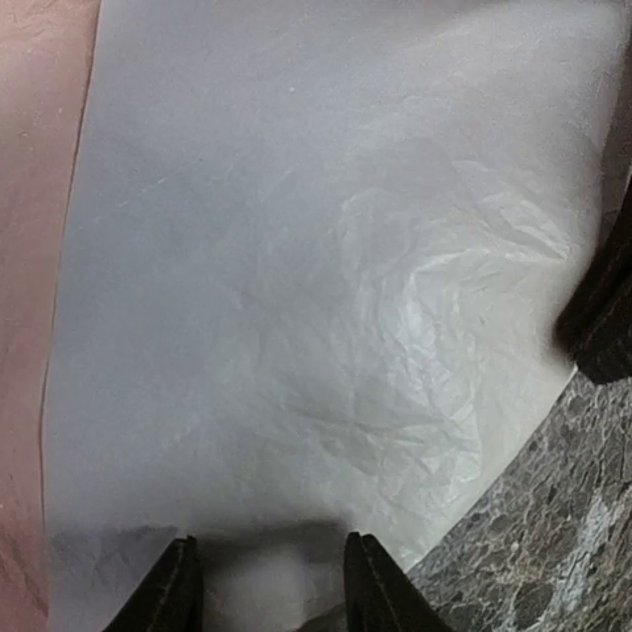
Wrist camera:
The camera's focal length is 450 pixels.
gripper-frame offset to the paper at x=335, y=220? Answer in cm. Move the gripper 1.4 cm to the right, 6.6 cm up and 4.1 cm forward.
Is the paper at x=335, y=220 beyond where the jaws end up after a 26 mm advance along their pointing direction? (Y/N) Y
